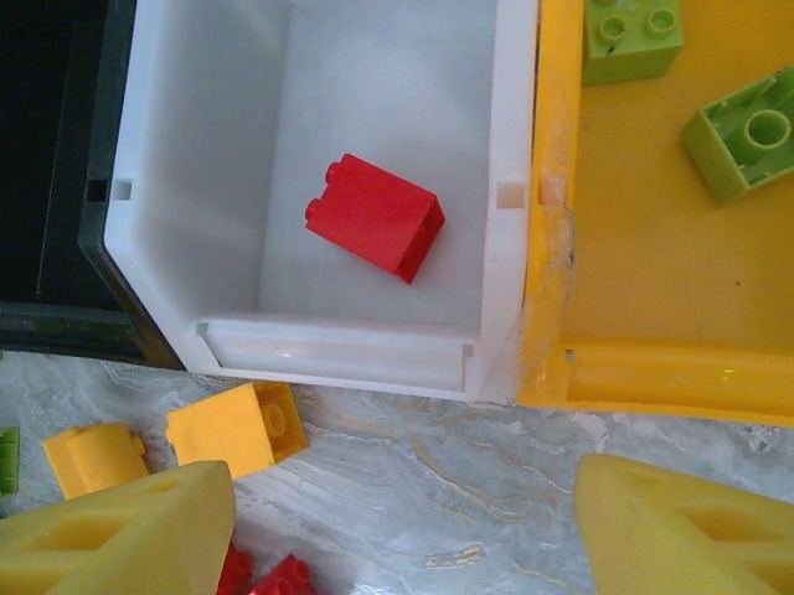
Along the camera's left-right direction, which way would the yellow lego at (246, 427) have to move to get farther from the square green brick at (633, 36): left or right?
left
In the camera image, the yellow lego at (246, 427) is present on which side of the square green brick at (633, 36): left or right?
left
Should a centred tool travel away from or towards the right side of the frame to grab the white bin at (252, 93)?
away from
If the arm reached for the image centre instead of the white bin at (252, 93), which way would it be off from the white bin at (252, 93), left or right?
right
